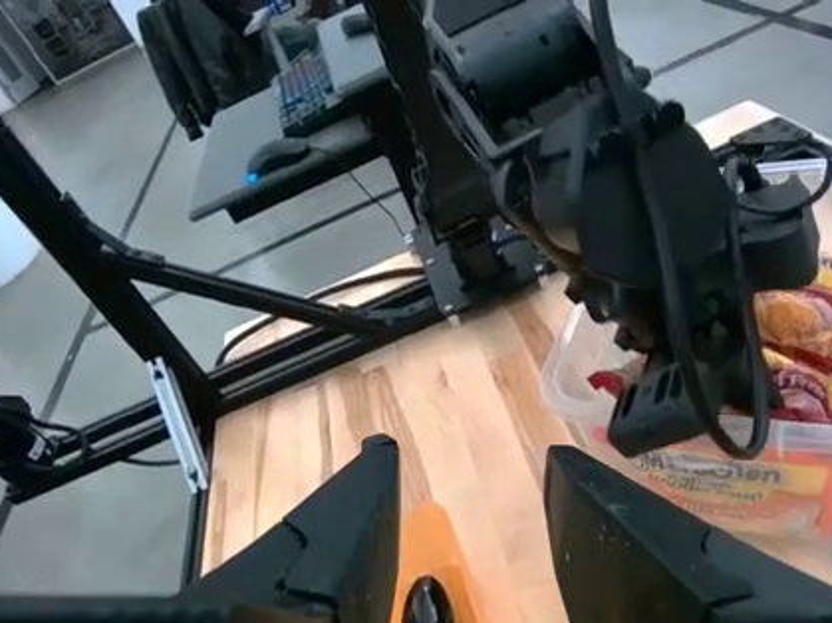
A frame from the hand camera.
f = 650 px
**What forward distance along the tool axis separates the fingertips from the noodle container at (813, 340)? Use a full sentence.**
Projected onto the approach axis, the distance from the fingertips to the noodle container at (813, 340) comes to 311 millimeters.

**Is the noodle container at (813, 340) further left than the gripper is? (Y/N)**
N

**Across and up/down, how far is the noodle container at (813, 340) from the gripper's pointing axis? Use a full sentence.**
The sideways and vertical offset from the gripper's axis to the noodle container at (813, 340) is 254 millimeters right and 81 millimeters down.

